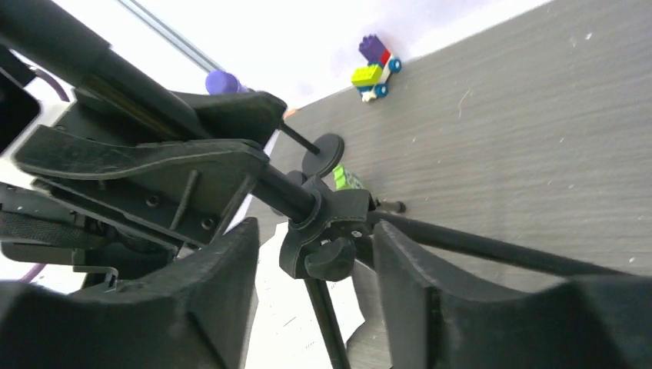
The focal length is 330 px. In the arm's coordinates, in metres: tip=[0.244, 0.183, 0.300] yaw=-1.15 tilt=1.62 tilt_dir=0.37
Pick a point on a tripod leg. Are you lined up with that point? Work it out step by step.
Tripod leg: at (334, 341)
Going straight down, the gripper lands at: (531, 366)
Error right in the picture ≈ -0.063 m
Error up in the picture ≈ -0.013 m (as if seen from straight overhead; perspective puts the point's pixel above the landing spot)
Picture right, in the arm's axes = (cos(yaw), sin(yaw)) = (cos(-1.15), sin(-1.15)) = (0.408, -0.913)
Picture up, in the arm's axes = (-sin(yaw), cos(yaw)) = (0.913, 0.408)
Move = error right * picture right + error up * picture up = -0.063 * (0.408, -0.913) + (-0.013) * (0.913, 0.408) = (-0.038, 0.052) m
New position = tip + move = (0.244, 0.183) + (-0.038, 0.052) = (0.206, 0.235) m
Distance to move = sqrt((-0.038)^2 + 0.052^2) = 0.064 m
Lined up (within 0.02 m)? 0.064 >= 0.02, so no
